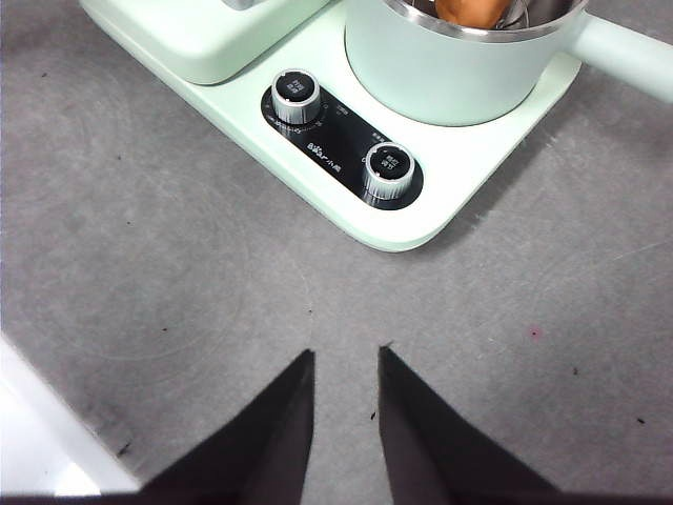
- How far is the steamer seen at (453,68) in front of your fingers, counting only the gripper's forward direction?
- 21.1 centimeters
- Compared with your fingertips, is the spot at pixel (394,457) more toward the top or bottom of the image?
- bottom
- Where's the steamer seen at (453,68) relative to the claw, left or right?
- right
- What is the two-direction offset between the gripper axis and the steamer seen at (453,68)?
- 6.7 centimeters right / 7.1 centimeters up
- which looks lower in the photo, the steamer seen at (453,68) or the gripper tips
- the gripper tips
